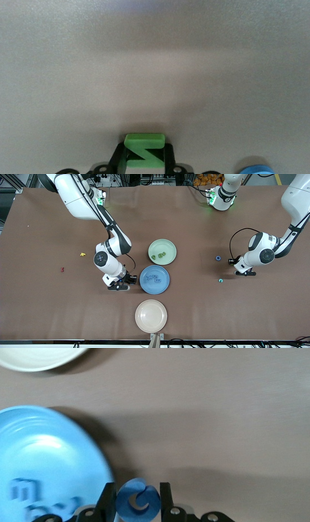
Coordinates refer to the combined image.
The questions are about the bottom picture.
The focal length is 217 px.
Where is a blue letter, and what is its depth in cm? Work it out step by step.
Location: (138, 502)
Edges: (119, 490), (155, 516)
Span in the image = √((155 − 119)² + (516 − 490)²) = 44 px
Real span ≈ 3.1 cm
Distance = focal length × real span ÷ span in the image = 217 × 3.1 ÷ 44 = 15.3 cm
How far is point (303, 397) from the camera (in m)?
0.18
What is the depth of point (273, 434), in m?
0.18
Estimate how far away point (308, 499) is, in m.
0.18
